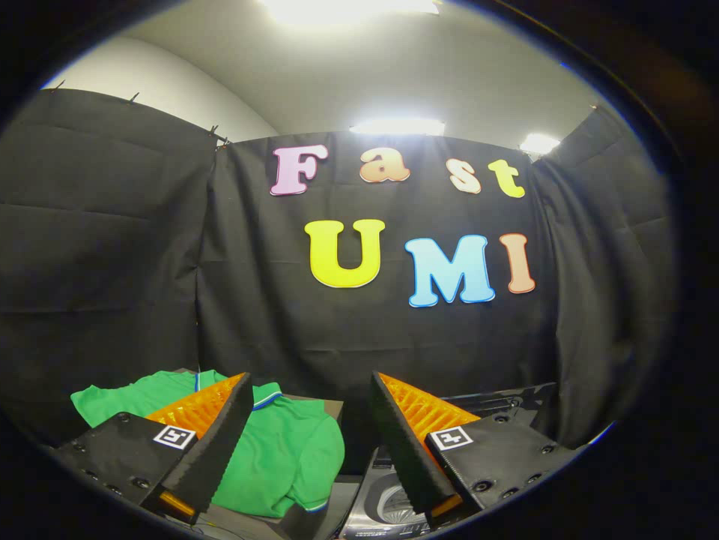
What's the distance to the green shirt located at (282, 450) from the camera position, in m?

about 0.200 meters

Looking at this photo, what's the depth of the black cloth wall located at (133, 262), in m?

about 0.567 meters

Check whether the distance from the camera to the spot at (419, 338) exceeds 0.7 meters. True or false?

true

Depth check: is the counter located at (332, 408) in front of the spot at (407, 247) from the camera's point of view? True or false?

true

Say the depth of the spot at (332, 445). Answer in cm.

about 23.9 centimeters

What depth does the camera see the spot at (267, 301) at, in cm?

about 97.3 centimeters

